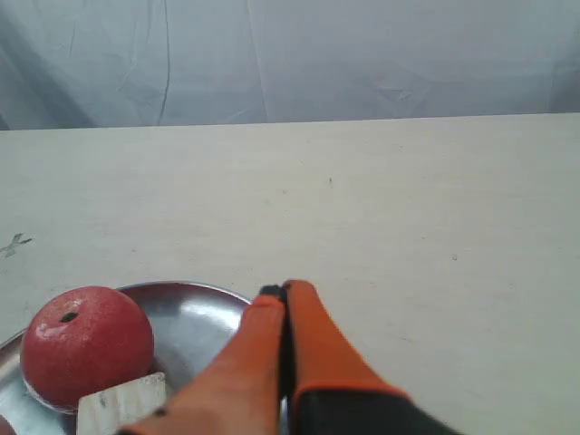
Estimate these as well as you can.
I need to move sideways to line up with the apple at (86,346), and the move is 11.4 cm to the left.
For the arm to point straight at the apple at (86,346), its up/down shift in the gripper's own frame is 9.8 cm down.
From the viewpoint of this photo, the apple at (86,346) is 25.8 cm away.
